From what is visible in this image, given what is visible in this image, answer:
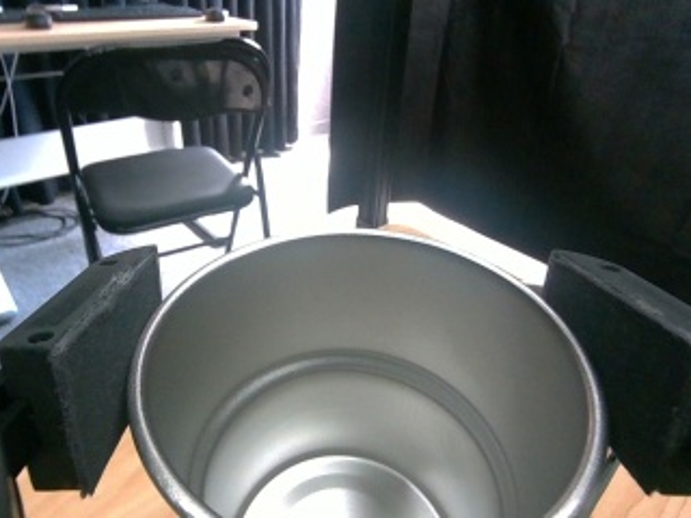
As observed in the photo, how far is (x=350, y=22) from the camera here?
128.3cm

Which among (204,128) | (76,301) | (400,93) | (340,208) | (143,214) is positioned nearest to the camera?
(76,301)

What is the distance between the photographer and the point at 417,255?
99mm

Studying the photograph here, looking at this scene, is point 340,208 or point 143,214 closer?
point 143,214

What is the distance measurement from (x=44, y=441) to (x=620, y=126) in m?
1.38

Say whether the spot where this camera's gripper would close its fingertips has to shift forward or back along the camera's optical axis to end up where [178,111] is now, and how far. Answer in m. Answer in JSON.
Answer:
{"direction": "forward", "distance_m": 0.835}

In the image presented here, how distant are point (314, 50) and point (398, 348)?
270.3cm

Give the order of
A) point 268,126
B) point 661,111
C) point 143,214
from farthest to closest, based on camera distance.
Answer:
point 268,126
point 661,111
point 143,214

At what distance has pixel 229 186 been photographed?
43.41 inches

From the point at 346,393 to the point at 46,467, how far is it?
0.07m

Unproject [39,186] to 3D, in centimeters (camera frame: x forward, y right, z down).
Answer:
(178.1, -122.9, -29.2)

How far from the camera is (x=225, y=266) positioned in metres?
0.09

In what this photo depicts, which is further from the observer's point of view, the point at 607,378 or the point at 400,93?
the point at 400,93

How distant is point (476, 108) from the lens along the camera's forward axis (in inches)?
58.05

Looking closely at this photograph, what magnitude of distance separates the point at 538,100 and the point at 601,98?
0.16 metres

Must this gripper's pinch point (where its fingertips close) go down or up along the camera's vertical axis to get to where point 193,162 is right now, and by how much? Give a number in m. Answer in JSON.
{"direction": "up", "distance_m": 0.262}

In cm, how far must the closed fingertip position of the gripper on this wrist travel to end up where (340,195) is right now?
148.3

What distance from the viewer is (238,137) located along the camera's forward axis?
91.31 inches

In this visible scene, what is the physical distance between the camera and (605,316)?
82 millimetres

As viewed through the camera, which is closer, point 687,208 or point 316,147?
point 687,208

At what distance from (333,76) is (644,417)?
1.41m

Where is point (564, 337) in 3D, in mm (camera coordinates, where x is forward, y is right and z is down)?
(81, 36, 13)

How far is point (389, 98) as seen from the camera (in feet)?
4.66

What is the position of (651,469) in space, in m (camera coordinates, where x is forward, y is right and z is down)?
(0.074, 0.045, 0.032)

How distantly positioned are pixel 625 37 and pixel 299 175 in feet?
4.82

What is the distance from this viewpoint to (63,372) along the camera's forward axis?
6.0cm

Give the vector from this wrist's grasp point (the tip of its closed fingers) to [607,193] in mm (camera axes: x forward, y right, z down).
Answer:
(1147, 672, -178)
